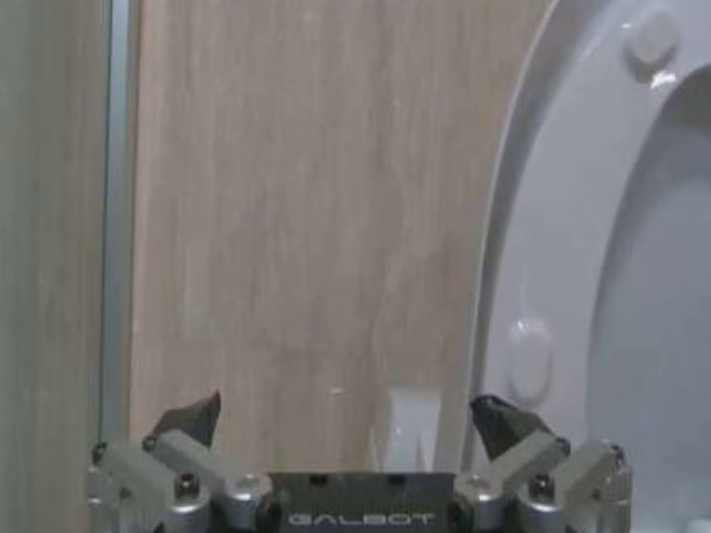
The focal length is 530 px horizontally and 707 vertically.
- the surface at (269, 432) distance from viewpoint: 736 millimeters
- est. distance the surface at (162, 168) to the surface at (323, 209): 226 millimeters
- distance camera to the surface at (162, 168): 714 millimeters
